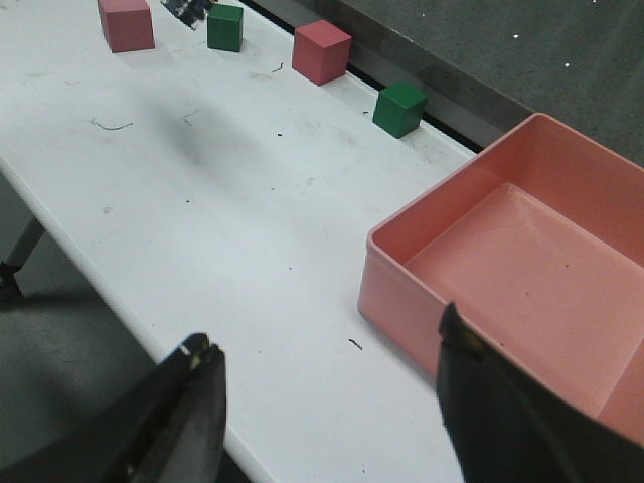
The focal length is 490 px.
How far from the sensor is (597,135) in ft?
1.875

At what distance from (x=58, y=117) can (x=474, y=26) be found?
0.570 m

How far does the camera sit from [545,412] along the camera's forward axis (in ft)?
0.249

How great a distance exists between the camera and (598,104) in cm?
62.0

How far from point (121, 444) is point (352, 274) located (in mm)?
441

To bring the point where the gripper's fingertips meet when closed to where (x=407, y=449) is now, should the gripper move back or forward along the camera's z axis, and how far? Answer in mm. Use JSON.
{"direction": "forward", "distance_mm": 280}

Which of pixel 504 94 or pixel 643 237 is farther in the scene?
pixel 504 94

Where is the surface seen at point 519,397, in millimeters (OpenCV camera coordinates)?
(32, 27, 80)

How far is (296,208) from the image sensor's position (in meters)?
0.559

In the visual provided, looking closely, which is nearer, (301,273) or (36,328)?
(301,273)

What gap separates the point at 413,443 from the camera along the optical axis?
0.401 m

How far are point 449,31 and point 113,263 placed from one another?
535 mm

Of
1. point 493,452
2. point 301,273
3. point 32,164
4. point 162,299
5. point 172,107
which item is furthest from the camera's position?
point 172,107

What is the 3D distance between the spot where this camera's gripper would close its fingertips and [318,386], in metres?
0.321

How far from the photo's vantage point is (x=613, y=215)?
22.08 inches

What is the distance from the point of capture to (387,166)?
2.072ft

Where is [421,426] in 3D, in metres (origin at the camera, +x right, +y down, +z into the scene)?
(0.084, 0.162, 0.411)

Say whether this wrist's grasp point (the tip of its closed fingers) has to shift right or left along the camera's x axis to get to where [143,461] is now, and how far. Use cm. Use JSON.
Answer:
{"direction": "left", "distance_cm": 2.8}

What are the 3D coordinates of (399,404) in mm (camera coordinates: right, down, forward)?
(68, 147, 421)

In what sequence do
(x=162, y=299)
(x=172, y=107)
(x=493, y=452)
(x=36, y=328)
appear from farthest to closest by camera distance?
(x=36, y=328) > (x=172, y=107) > (x=162, y=299) > (x=493, y=452)

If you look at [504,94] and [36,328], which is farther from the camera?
[36,328]

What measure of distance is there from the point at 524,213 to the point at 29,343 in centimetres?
112.7

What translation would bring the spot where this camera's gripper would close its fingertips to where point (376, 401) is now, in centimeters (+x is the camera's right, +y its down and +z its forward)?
(4.6, 11.3, 30.3)

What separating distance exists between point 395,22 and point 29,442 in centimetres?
106.4

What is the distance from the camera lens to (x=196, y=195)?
548mm

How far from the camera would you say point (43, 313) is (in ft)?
4.035

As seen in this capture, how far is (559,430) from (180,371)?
0.209ft
